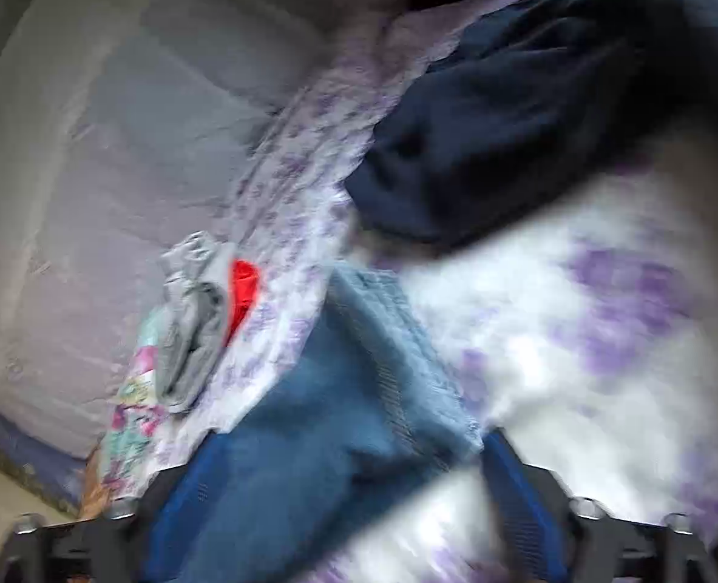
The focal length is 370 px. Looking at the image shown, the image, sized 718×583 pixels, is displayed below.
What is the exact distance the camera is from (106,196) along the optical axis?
34.45 inches

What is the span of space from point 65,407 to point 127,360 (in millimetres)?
398

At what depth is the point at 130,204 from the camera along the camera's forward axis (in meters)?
0.902

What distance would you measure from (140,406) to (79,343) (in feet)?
1.933

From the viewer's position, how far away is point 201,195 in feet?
2.984

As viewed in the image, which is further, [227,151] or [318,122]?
[227,151]

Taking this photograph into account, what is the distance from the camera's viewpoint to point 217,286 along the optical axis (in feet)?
1.603

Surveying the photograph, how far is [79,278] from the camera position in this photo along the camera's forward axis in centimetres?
94.5

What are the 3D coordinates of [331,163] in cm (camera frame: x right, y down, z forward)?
(-3.8, -17.6, 49.0)

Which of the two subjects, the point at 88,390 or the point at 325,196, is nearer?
the point at 325,196

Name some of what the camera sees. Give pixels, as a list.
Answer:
- jeans (328, 441)

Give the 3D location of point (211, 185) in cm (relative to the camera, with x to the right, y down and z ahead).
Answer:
(-38.1, -28.4, 89.6)

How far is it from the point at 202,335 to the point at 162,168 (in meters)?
0.622

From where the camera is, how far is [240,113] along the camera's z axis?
82.1cm

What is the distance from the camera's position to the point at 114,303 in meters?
1.007

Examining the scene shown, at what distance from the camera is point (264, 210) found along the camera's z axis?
30.60 inches

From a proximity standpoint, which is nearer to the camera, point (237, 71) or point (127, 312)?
point (237, 71)

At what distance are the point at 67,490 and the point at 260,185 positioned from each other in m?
1.877
